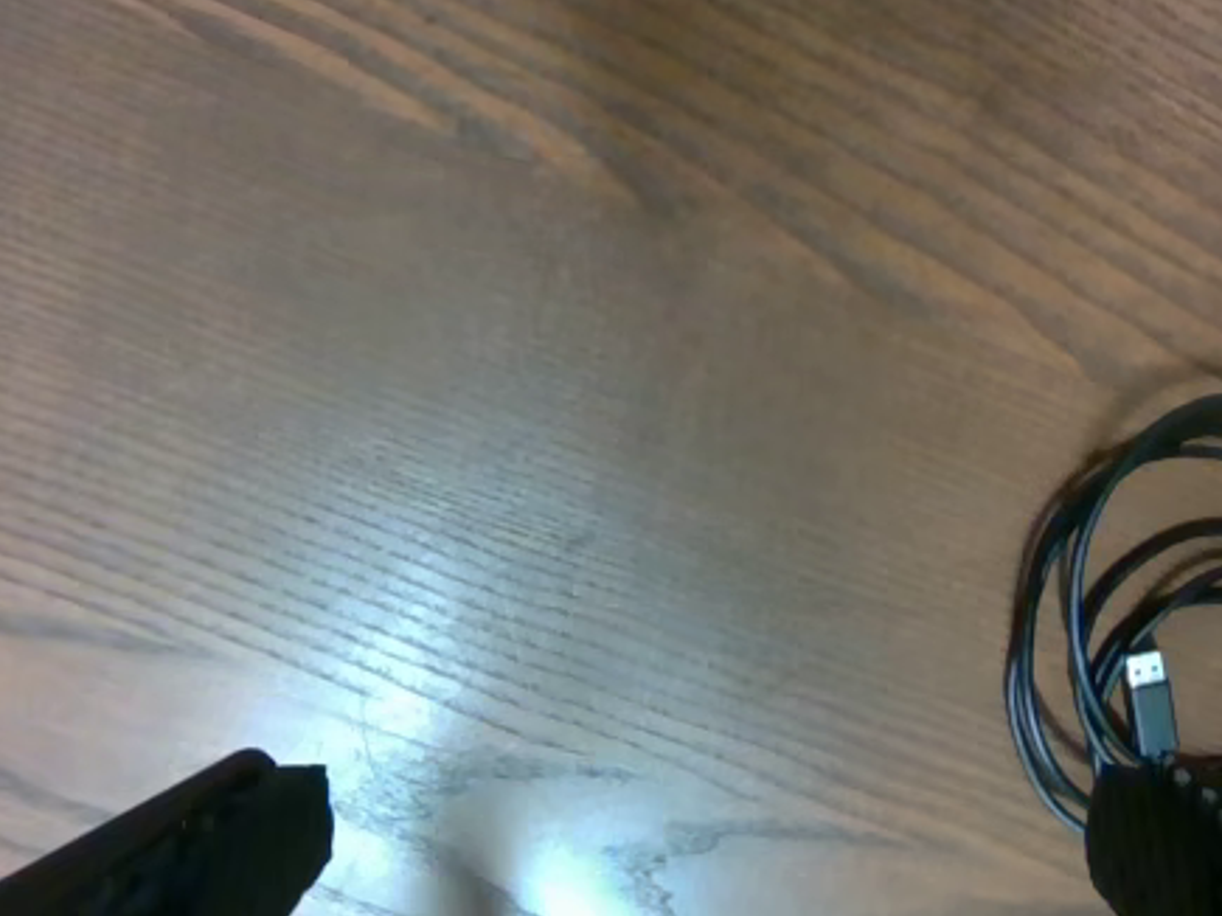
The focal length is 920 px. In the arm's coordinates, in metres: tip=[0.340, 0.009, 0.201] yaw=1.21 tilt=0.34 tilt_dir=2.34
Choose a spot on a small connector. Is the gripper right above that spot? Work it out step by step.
Small connector: pixel (1147, 681)
Going straight down, the gripper lands at: (615, 488)
Offset right in the picture ≈ 0.191 m
Offset up in the picture ≈ -0.071 m
Picture right, in the arm's axes = (cos(yaw), sin(yaw)) = (cos(1.21), sin(1.21)) = (0.353, 0.936)
Picture up, in the arm's axes = (-sin(yaw), cos(yaw)) = (-0.936, 0.353)
Move = offset right × picture right + offset up × picture up = 0.191 × (0.353, 0.936) + (-0.071) × (-0.936, 0.353) = (0.134, 0.154) m
Target = tip + move = (0.340, 0.009) + (0.134, 0.154) = (0.474, 0.163) m
Length of the move = √(0.134² + 0.154²) = 0.204 m
Lined up (within 0.02 m)? 0.204 ≥ 0.02, so no
